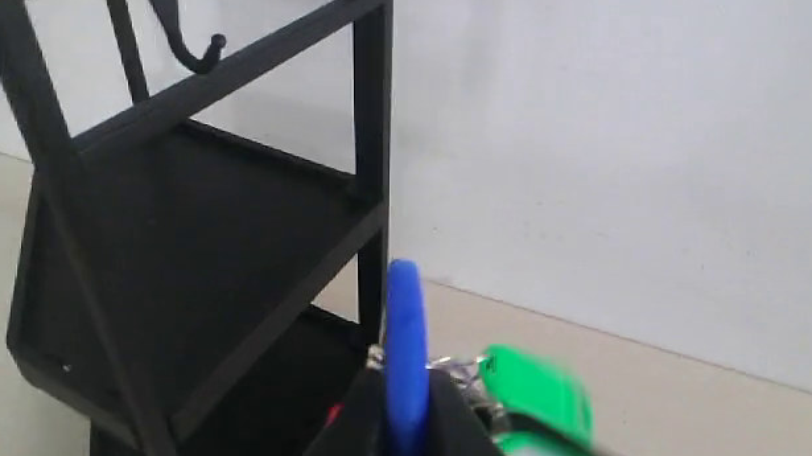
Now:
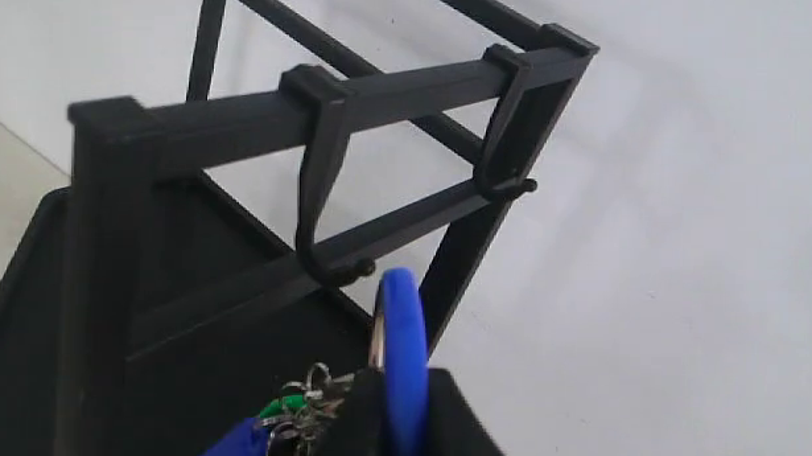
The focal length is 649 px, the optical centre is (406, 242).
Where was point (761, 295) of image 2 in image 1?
[642, 29]
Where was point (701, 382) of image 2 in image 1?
[626, 128]
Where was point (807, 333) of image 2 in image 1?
[690, 46]
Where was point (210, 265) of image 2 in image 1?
[188, 176]
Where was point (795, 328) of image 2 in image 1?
[679, 46]
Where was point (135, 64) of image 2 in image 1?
[75, 48]
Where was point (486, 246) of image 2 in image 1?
[384, 63]
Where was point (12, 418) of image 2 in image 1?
[67, 313]
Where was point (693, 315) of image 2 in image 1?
[598, 71]
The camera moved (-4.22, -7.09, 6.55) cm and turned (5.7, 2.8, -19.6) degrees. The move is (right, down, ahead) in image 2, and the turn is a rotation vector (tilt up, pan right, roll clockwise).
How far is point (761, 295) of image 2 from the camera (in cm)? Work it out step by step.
Same point in image 1: (642, 29)
Lens distortion: small
With the camera's turn undone = (642, 29) rotated by (-5.7, -2.8, 19.6) degrees = (647, 182)
Parallax in x = 647 - 761 = -114 px
Pixels from centre = 647 - 406 = 241 px
Depth = (focal length · move right - pixels from centre · move ahead) / parallax = (649 · (-4.22) - 241 · 6.55) / (-114) = (-2738.78 - 1578.55) / (-114) = -4317.33 / (-114) = 37.9 cm
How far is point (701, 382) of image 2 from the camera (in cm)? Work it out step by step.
Same point in image 1: (626, 128)
Lens distortion: small
With the camera's turn undone = (626, 128) rotated by (-5.7, -2.8, 19.6) degrees = (604, 267)
Parallax in y = 267 - 382 = -115 px
Pixels from centre = 267 - 242 = 25 px
Depth = (focal length · move down - pixels from centre · move ahead) / parallax = (649 · (-7.09) - 25 · 6.55) / (-115) = (-4601.41 - 163.75) / (-115) = -4765.16 / (-115) = 41.4 cm
